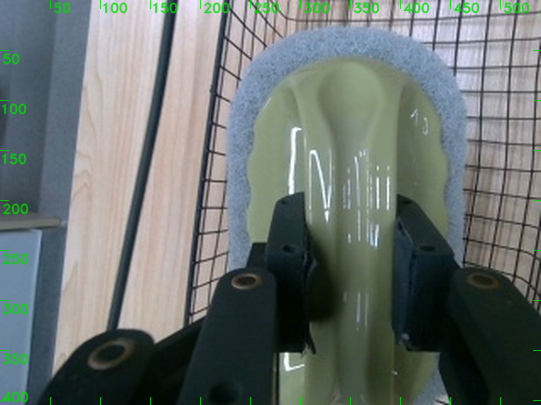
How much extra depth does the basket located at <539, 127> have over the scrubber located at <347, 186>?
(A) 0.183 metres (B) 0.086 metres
B
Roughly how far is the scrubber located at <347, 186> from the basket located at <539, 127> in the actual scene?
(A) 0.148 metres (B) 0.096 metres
A
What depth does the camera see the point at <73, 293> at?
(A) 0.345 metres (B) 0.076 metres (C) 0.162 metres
A
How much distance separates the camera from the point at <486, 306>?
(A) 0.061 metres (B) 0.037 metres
A
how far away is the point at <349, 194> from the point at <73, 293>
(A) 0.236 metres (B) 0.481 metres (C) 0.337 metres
C
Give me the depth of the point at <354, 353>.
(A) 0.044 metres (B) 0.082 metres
B
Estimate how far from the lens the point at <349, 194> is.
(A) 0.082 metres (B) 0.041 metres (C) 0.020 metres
A
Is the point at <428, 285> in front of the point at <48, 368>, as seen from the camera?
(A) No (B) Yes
B
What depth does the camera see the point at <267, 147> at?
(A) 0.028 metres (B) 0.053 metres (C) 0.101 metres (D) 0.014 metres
C
